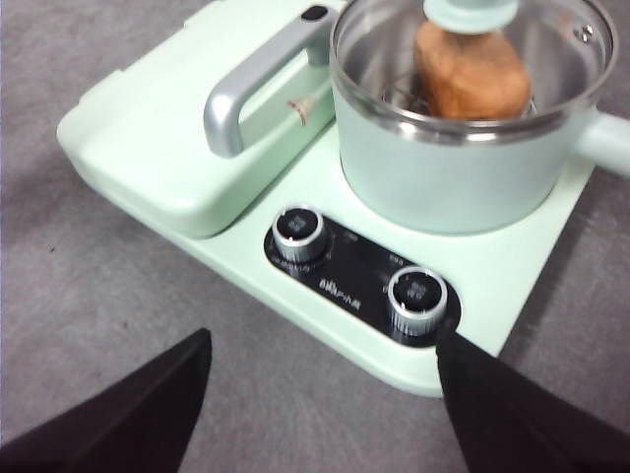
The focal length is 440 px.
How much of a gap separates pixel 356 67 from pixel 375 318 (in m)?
0.16

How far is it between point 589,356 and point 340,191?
19.8 cm

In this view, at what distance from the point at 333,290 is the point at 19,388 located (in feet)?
0.79

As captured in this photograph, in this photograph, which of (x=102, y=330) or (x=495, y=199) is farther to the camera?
(x=102, y=330)

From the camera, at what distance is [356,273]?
0.912ft

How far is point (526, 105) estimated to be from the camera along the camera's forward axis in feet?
0.84

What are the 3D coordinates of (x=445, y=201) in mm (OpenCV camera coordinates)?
(73, -20, 265)

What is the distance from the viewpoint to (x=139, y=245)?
37.8cm

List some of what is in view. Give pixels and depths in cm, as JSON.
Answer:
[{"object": "orange-brown potato", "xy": [472, 74], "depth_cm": 25.3}]

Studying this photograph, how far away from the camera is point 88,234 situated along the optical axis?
0.39 metres

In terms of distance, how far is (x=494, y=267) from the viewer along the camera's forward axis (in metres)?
0.27

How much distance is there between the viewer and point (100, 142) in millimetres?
326

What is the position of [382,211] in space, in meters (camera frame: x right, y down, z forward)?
(0.040, -0.016, 0.301)

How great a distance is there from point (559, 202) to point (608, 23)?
0.11m

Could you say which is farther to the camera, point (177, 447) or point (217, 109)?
point (217, 109)

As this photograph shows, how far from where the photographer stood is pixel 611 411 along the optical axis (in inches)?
10.67

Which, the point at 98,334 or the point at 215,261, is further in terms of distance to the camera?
the point at 98,334

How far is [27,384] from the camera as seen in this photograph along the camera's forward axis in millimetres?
317
